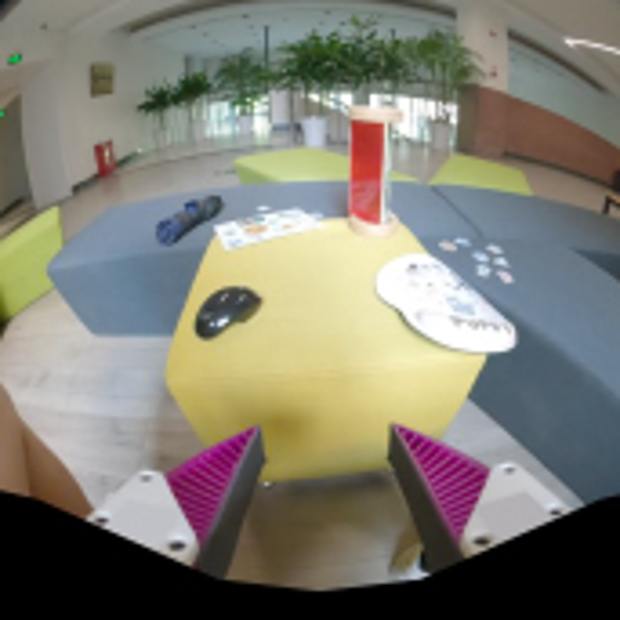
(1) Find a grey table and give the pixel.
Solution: (128, 259)
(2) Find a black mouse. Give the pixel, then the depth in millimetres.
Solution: (230, 313), 395 mm
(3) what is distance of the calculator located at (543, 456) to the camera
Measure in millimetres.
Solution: The camera can't see the calculator from here.
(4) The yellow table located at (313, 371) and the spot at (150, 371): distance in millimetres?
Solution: ~756 mm
